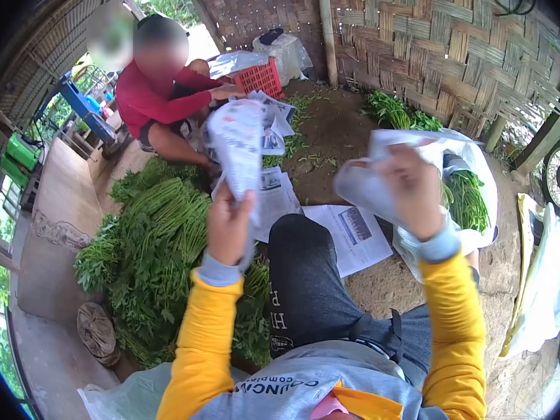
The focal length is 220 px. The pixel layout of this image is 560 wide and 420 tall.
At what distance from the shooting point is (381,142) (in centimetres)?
22.5

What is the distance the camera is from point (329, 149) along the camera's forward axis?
1085mm

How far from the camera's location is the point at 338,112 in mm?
1216

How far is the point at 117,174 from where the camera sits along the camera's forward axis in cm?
144.4

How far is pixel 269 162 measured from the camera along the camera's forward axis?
3.662ft

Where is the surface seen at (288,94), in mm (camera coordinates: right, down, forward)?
(50, -826, 1387)

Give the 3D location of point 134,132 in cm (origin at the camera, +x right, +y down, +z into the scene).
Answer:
(-81.8, -43.0, 94.0)

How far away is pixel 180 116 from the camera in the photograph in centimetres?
78.7

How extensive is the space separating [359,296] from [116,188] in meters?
1.233

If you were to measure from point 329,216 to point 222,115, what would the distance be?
646 millimetres

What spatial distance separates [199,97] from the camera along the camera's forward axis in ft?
2.623

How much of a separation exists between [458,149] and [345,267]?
649mm

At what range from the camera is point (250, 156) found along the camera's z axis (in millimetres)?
341

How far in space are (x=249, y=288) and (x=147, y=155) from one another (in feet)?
4.688

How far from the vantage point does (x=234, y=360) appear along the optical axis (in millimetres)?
648

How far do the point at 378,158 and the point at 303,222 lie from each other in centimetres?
26.7

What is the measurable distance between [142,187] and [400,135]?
3.497 feet

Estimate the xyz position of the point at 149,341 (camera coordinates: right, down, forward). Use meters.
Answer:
(-0.610, 0.599, 0.714)
